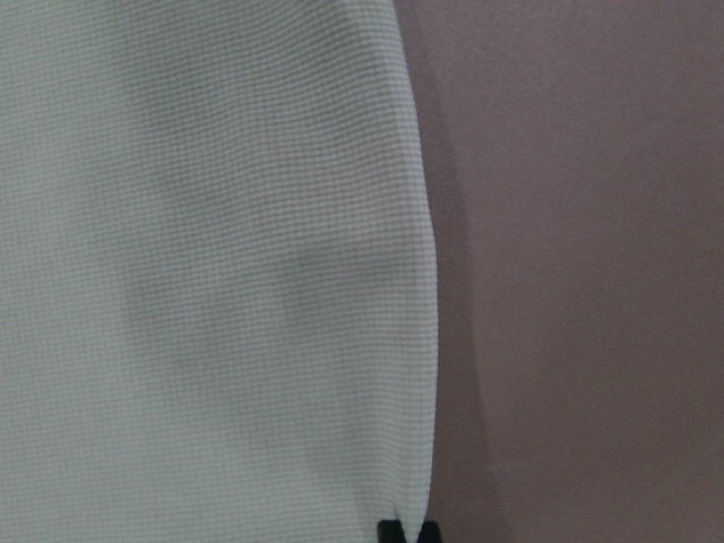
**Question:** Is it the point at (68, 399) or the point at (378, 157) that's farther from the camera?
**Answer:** The point at (68, 399).

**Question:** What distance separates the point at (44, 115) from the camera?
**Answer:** Around 170 millimeters.

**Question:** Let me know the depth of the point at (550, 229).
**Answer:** Around 152 millimeters.

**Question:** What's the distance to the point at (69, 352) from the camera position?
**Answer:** Around 172 millimeters.

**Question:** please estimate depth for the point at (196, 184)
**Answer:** Around 163 millimeters.

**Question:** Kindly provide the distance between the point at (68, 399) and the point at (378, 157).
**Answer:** Around 129 millimeters.

